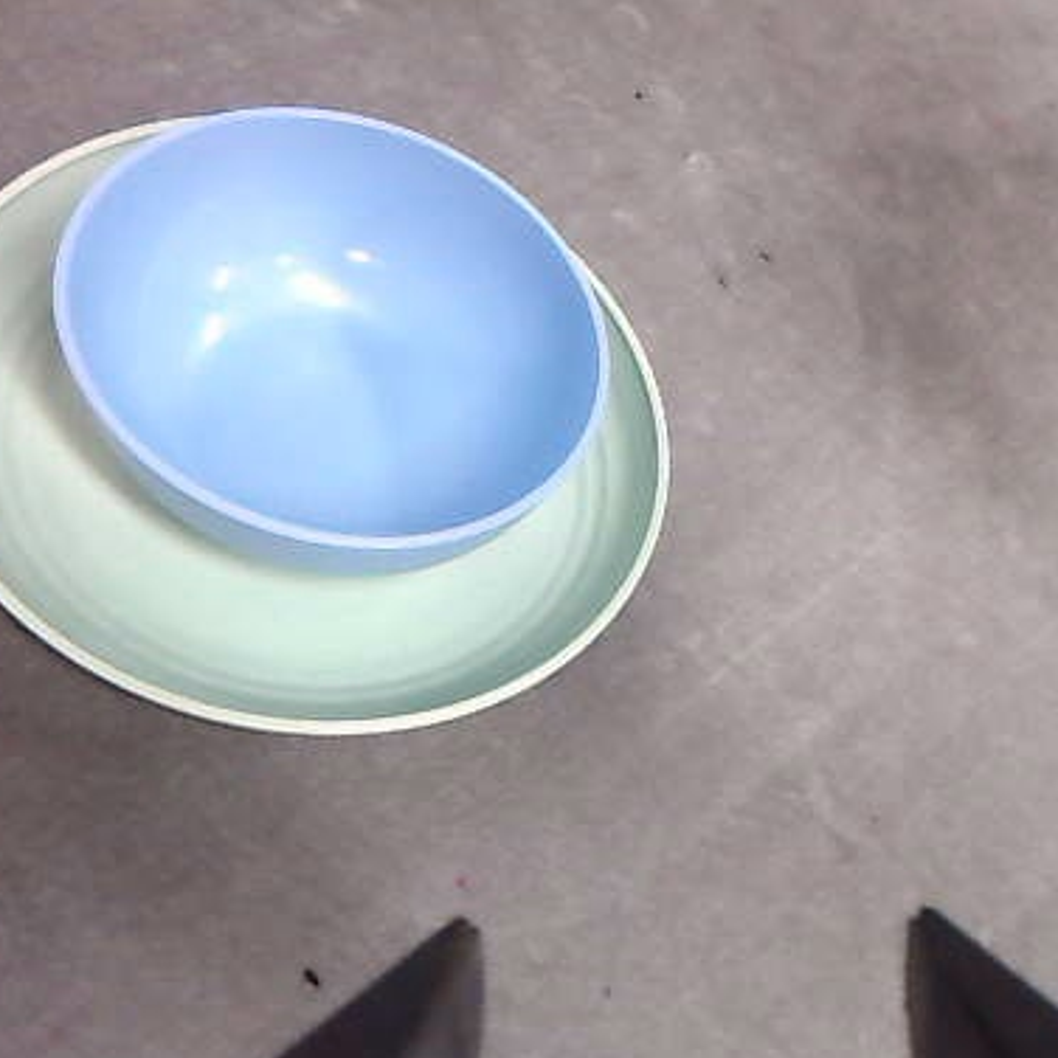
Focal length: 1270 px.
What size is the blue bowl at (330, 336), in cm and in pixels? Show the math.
Real span ≈ 13.8 cm
Edges: (175, 131), (487, 537)
Span in the image = sqrt((487 - 175)^2 + (537 - 131)^2) = 512 px
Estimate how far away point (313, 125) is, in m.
0.361
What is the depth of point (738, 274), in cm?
46.4
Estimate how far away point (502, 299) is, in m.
0.387
